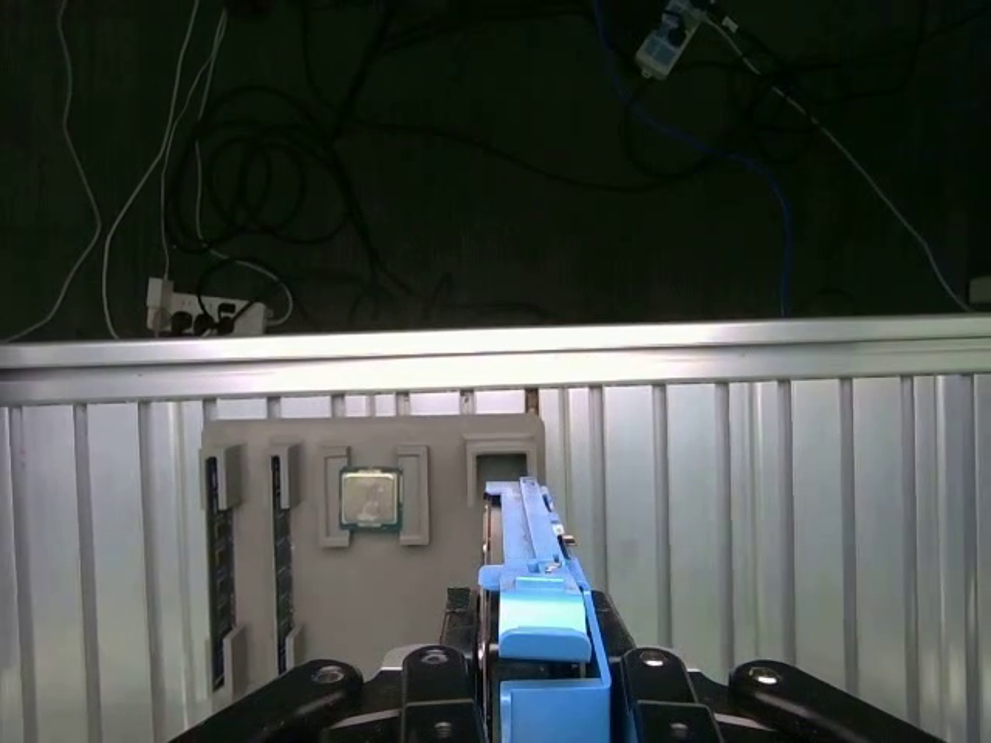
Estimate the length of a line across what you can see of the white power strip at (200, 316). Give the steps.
Physical size ≈ 22.5 cm
Endpoints: (146, 303), (264, 331)
Size in pixels = √((264 - 146)² + (331 - 303)²) = 121 px
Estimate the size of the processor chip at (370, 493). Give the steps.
Physical size ≈ 3.5 cm
Endpoints: (370, 469), (370, 528)
Size in pixels = 528 - 469 = 59 px
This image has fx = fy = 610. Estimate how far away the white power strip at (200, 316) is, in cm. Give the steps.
Depth = focal length · physical size / size in pixels = 610 · 22.5 / 121 = 113.4 cm
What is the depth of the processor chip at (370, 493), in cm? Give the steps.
Depth = focal length · physical size / size in pixels = 610 · 3.5 / 59 = 36.2 cm
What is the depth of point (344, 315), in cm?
120.4
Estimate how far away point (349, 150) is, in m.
1.200
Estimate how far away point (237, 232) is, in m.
1.202
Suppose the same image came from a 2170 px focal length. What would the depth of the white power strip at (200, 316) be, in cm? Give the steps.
Depth = focal length · physical size / size in pixels = 2170 · 22.5 / 121 = 403.5 cm
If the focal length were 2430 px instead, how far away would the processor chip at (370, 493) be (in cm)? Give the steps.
Depth = focal length · physical size / size in pixels = 2430 · 3.5 / 59 = 144.2 cm
